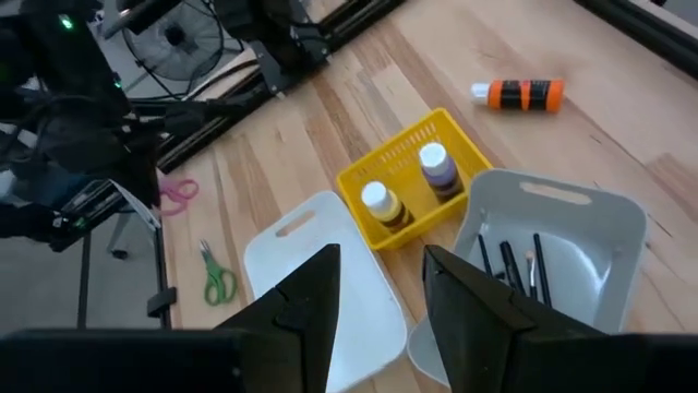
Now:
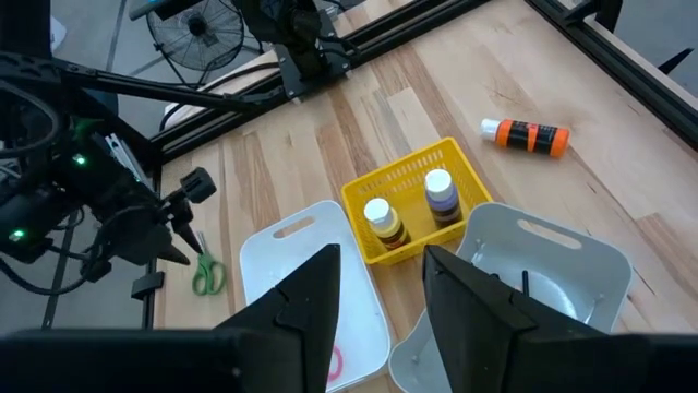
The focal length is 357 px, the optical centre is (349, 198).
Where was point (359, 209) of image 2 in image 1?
[357, 195]
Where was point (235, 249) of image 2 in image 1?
[240, 253]
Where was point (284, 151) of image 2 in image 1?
[275, 148]
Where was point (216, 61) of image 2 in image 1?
[200, 69]
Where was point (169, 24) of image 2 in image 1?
[146, 38]
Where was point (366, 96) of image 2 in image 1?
[350, 79]
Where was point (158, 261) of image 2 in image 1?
[168, 277]
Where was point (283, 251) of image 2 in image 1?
[287, 249]
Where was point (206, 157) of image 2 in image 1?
[199, 167]
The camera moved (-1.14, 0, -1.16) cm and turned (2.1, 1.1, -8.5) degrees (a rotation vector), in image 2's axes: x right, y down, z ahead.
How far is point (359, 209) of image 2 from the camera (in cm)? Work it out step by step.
Match in image 1: (357, 195)
Lens distortion: small
With the camera's turn undone = (357, 195) rotated by (-2.1, -1.1, 8.5) degrees = (350, 209)
Shift in x = 350 − 359 = -9 px, too small to triangulate
Depth by eye ≈ 45.9 cm
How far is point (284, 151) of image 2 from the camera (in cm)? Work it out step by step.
Match in image 1: (275, 148)
Lens distortion: small
With the camera's turn undone = (275, 148) rotated by (-2.1, -1.1, 8.5) degrees = (275, 150)
Shift in x = 275 − 284 = -9 px, too small to triangulate
Depth by eye ≈ 60.5 cm
